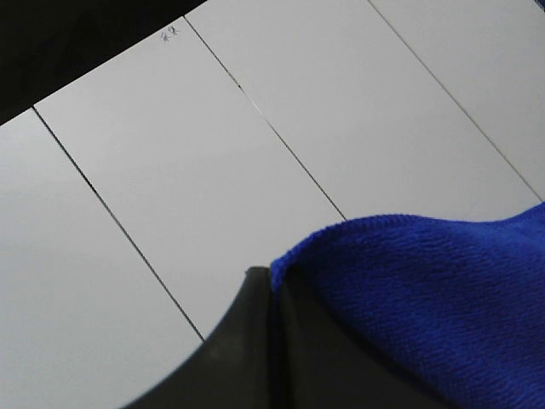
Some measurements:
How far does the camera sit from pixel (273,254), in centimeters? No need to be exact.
87
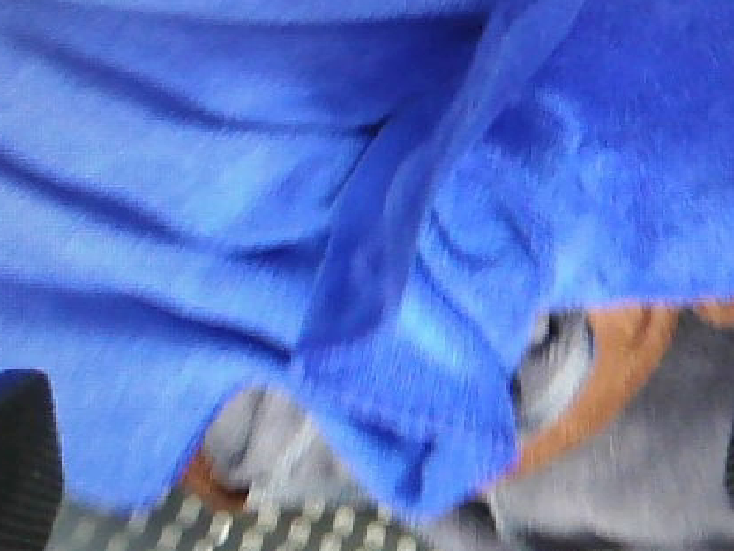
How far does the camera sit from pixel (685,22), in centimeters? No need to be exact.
17
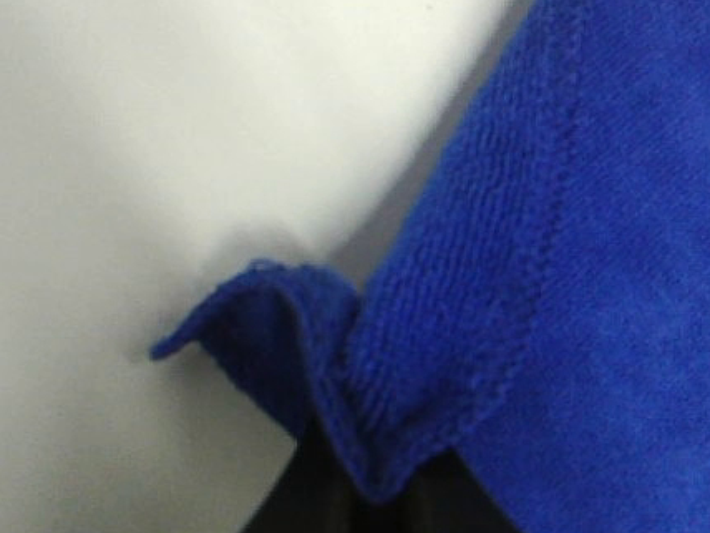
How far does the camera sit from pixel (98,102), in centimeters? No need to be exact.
11
